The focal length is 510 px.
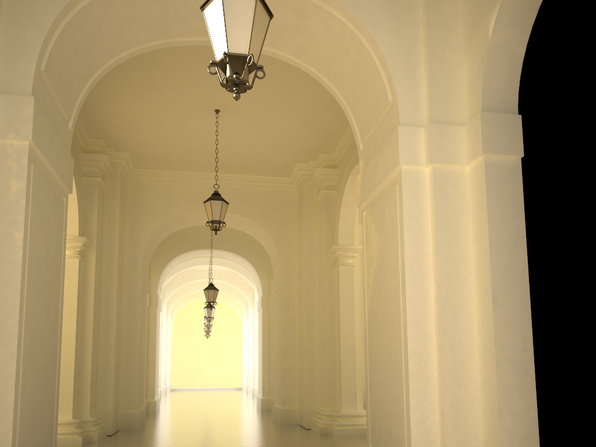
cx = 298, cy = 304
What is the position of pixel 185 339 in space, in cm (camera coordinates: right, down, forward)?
(-858, 267, 3904)

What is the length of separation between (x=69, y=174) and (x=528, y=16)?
5139 millimetres

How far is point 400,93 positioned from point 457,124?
0.69 m

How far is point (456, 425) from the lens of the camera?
4973 mm

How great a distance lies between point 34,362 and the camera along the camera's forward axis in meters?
4.88

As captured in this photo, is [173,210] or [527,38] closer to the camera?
[527,38]

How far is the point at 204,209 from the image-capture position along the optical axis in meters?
13.5

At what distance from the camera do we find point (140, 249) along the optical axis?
13075mm

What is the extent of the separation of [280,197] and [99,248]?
496cm

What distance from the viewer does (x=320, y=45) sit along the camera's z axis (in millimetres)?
6152

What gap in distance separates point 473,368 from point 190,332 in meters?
35.6

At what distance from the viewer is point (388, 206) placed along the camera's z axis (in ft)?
18.6

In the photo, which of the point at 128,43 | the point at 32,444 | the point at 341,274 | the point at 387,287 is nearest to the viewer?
the point at 32,444

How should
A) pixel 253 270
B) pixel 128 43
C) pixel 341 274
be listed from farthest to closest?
pixel 253 270 > pixel 341 274 > pixel 128 43

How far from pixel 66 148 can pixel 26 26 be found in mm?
1392

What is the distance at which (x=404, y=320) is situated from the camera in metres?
5.17

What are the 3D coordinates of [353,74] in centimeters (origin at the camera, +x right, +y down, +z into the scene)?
(67, -277, 613)

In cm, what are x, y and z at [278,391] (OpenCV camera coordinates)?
(-53, 237, 1384)

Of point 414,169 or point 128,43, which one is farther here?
point 128,43

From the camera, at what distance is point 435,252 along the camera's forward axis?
204 inches

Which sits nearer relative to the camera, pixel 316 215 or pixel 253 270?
pixel 316 215

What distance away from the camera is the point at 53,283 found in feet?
17.9

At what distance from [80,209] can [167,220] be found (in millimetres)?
2717
